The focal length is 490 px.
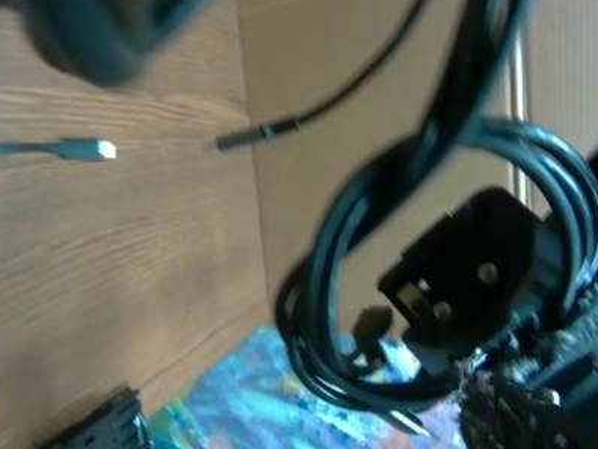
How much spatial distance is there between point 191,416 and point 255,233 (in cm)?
51.4

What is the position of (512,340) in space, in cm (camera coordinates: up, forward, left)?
(-3.0, 13.6, -5.4)

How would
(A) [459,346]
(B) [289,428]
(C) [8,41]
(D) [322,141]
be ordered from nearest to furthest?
(A) [459,346] < (C) [8,41] < (D) [322,141] < (B) [289,428]

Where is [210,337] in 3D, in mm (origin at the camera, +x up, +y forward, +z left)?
(-182, 780, 143)

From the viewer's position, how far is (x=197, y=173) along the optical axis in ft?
2.454

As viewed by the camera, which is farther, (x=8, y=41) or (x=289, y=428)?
(x=289, y=428)

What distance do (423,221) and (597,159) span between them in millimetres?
644

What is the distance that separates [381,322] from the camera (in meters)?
0.198

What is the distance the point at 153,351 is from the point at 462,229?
542 mm

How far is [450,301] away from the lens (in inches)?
7.95

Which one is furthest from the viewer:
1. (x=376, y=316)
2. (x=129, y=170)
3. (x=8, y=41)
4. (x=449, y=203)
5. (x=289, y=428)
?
(x=289, y=428)

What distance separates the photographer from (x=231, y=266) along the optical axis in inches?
33.17

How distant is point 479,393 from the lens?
0.096 m

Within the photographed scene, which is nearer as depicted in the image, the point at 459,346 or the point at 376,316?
the point at 459,346

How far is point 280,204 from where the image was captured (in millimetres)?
919

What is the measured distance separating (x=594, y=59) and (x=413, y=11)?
0.246 meters

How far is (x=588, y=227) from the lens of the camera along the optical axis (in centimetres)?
15.9

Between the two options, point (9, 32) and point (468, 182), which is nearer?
point (9, 32)

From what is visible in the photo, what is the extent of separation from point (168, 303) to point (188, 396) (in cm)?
53.7

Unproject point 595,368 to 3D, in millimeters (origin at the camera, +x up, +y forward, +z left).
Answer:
(-45, 168, -92)

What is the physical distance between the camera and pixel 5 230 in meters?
0.444

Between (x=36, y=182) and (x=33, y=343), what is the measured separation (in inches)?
6.58

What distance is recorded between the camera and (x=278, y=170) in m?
0.906
